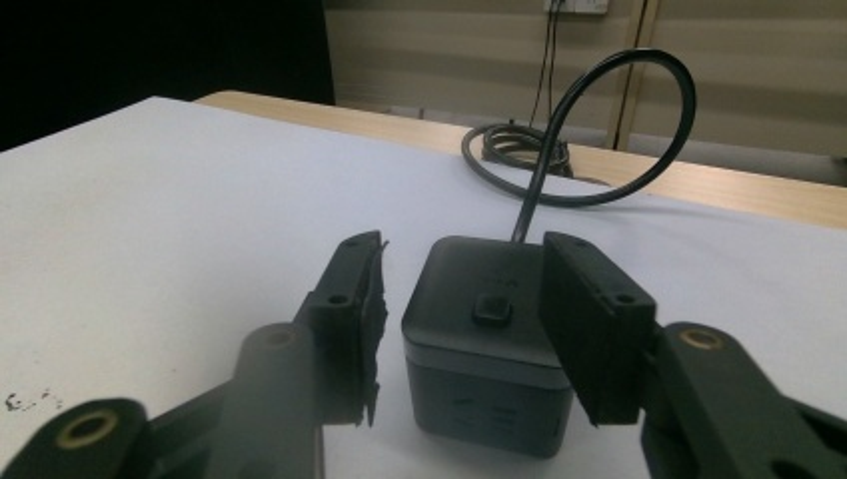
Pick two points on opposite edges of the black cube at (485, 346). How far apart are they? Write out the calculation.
True size ≈ 8.2 cm
Endpoints: (470, 238), (499, 447)
Apparent size = √((499 - 470)² + (447 - 238)²) = 211 px
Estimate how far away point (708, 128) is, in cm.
121.8
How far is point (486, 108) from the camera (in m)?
1.486
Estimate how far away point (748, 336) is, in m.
0.204
